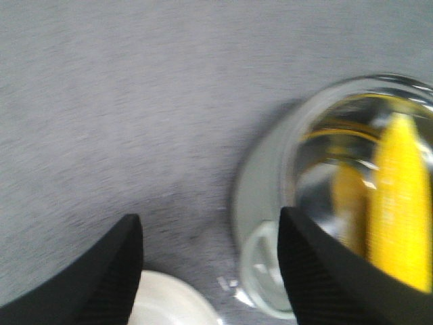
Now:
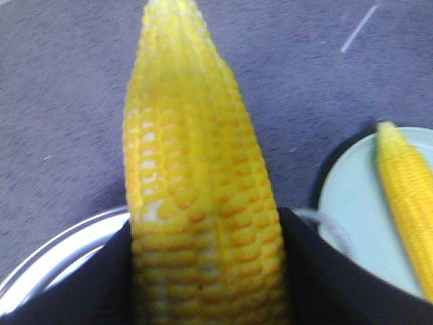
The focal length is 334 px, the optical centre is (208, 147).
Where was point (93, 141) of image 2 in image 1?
[282, 60]
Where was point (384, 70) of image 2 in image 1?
out of view
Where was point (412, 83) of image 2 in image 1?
out of view
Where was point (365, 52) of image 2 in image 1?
out of view
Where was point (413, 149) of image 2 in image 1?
out of view
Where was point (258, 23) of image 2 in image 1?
[403, 21]
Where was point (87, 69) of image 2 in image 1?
[279, 12]
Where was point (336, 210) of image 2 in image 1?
out of view
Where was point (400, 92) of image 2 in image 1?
out of view
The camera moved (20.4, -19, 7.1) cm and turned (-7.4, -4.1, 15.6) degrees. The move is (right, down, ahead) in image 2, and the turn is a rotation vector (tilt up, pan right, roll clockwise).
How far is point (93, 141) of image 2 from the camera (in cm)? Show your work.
Match in image 1: (282, 60)
Lens distortion: small
Without the rotation = (282, 60) rotated by (7.4, 4.1, -15.6) degrees = (277, -11)
Parallax in x = 277 − 93 = 184 px
Pixels from centre = 277 − 208 = 69 px
Depth = (focal length × move right − pixels from centre × move ahead) ÷ parallax = (334 × 20.4 − 69 × 7.1) ÷ 184 = (6813.6 − 489.9) ÷ 184 = 6323.7 ÷ 184 = 34.4 cm
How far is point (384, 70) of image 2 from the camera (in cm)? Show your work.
Match in image 1: out of view, so can't triangulate
Depth by eye ≈ 38.0 cm
